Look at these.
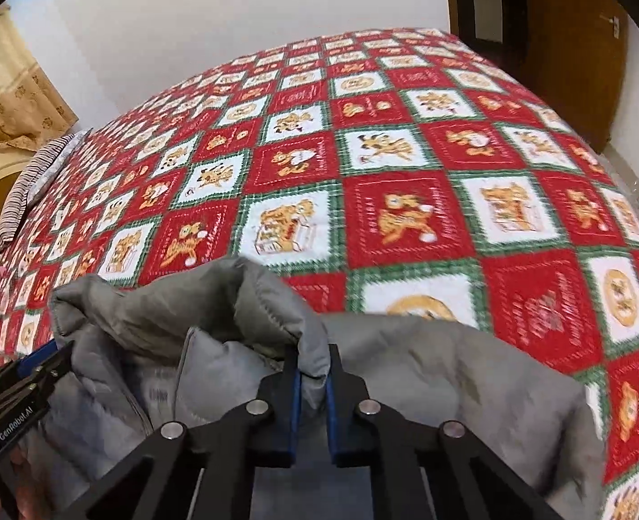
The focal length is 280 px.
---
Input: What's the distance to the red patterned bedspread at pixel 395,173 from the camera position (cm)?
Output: Approximately 23.3 cm.
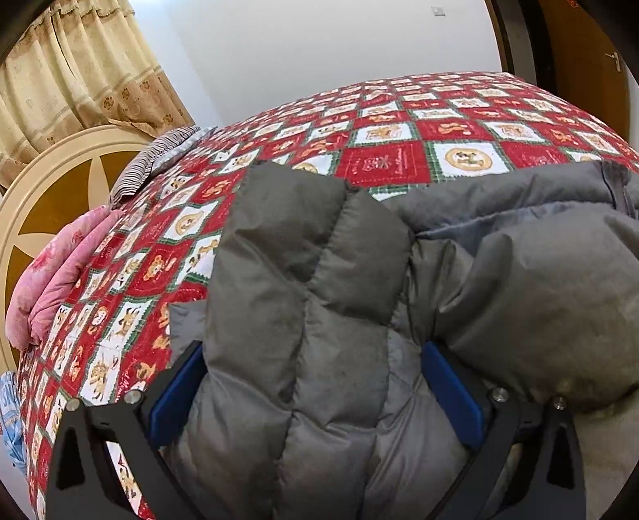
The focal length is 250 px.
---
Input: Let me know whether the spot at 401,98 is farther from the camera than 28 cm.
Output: Yes.
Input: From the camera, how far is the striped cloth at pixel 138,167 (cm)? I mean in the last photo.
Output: Approximately 87.5 cm.
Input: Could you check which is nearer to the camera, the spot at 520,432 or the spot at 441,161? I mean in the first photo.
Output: The spot at 520,432.
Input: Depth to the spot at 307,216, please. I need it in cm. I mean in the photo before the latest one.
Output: Approximately 22.5 cm.
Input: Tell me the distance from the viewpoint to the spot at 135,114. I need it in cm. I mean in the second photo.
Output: Approximately 104.5 cm.
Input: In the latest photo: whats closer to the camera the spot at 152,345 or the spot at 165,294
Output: The spot at 152,345.
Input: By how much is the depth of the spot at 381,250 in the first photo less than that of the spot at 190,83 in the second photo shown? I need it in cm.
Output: 131.4 cm.
